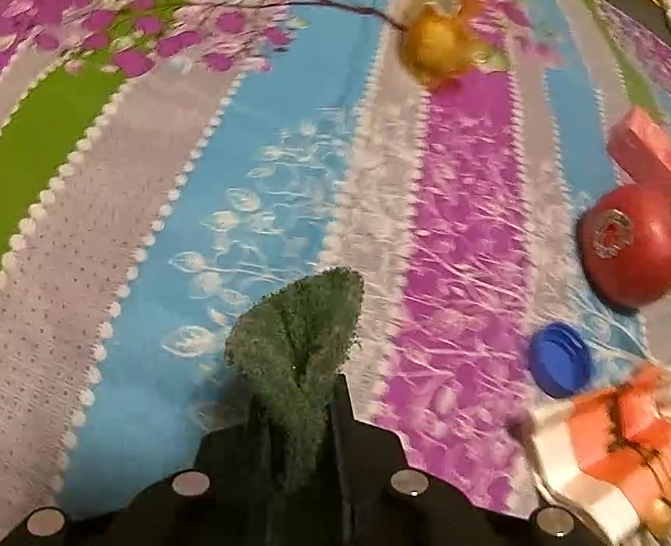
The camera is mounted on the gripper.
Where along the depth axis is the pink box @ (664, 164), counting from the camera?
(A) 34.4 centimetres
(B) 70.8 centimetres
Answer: (A) 34.4 centimetres
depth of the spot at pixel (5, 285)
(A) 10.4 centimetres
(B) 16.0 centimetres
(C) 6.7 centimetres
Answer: (B) 16.0 centimetres
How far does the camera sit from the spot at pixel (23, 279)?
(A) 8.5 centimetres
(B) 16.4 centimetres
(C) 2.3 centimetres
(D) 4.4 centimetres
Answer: (B) 16.4 centimetres
